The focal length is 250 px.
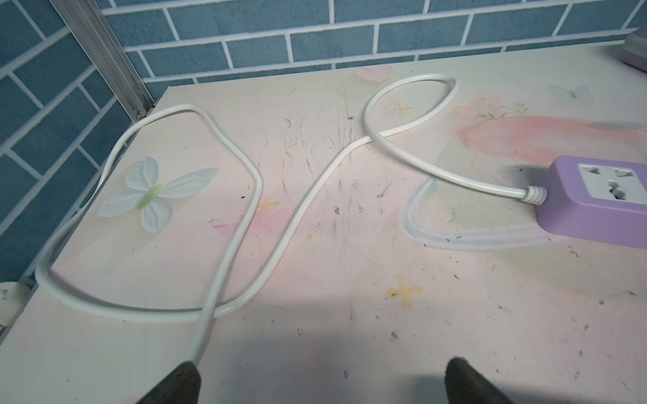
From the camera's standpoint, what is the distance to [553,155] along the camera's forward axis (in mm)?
244

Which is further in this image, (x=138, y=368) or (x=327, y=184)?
(x=327, y=184)

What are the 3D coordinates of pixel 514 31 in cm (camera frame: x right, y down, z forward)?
(26.4, -22.0, 36.9)

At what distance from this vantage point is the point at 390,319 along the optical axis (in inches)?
6.34

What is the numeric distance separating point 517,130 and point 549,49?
8.16 inches

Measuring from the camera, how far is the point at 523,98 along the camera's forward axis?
306 millimetres

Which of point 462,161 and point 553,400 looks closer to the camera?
point 553,400

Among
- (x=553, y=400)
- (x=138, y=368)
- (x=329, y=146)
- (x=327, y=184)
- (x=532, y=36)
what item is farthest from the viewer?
(x=532, y=36)

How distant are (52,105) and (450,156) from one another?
459 mm

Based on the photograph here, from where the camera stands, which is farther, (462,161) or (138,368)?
(462,161)

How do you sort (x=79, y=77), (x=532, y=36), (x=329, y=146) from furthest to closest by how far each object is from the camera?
(x=532, y=36) → (x=79, y=77) → (x=329, y=146)

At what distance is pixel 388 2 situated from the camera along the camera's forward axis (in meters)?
0.345

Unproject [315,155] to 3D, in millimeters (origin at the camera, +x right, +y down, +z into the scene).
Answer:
(-8, -44, 269)

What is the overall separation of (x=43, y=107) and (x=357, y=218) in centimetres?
38.7

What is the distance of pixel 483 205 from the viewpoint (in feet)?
0.699

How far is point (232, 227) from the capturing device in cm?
21.9

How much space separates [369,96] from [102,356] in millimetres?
348

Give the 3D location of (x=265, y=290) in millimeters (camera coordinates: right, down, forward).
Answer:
(-42, 61, 181)

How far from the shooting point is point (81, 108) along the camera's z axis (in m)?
0.336

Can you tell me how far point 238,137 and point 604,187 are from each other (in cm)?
32.5

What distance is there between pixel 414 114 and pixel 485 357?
23.8cm

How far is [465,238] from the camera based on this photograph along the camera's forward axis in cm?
19.4

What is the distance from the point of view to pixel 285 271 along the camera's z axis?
0.188 m
